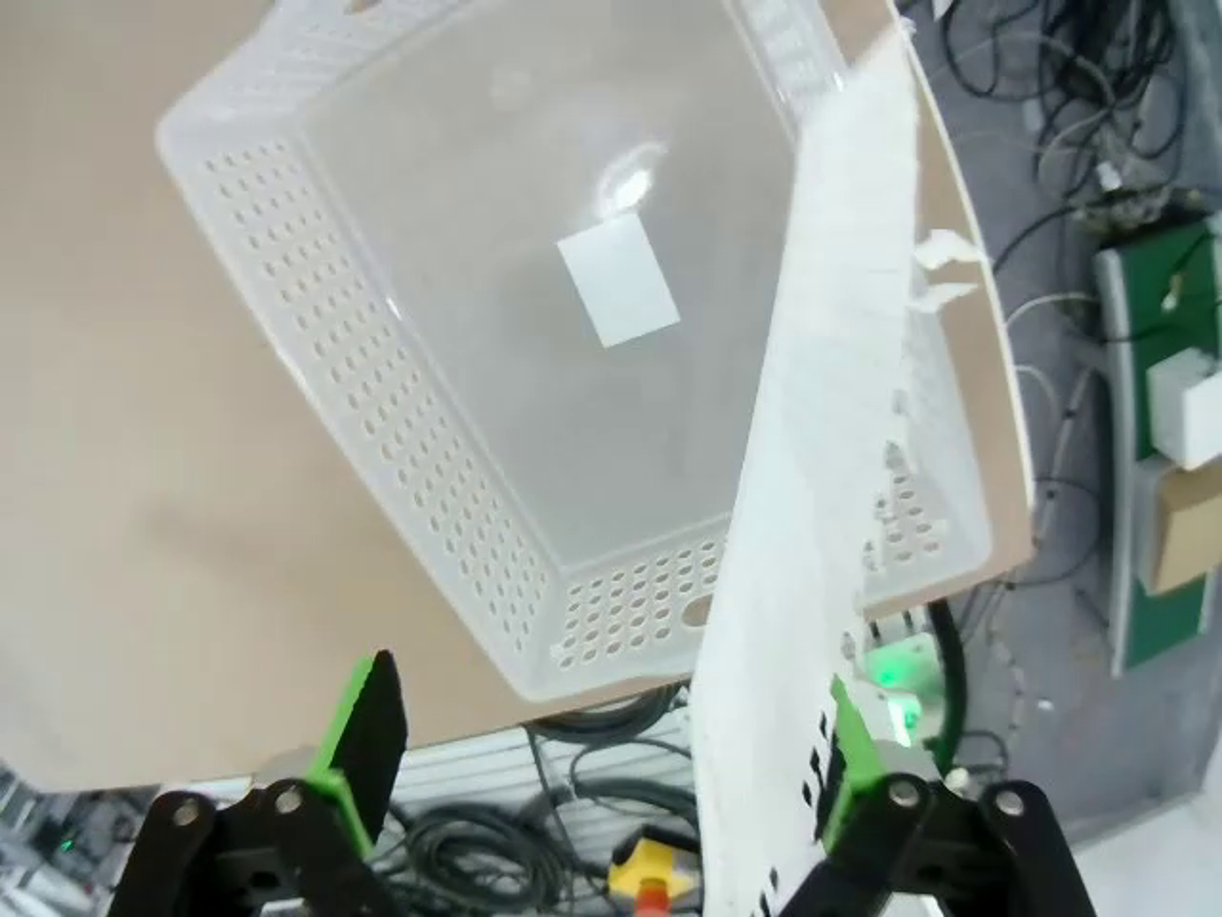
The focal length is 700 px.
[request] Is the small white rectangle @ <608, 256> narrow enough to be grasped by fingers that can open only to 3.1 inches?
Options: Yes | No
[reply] Yes
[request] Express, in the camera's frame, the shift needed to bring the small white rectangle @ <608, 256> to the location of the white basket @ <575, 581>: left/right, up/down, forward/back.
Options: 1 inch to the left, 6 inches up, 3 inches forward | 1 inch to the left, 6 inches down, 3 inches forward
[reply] 1 inch to the left, 6 inches down, 3 inches forward
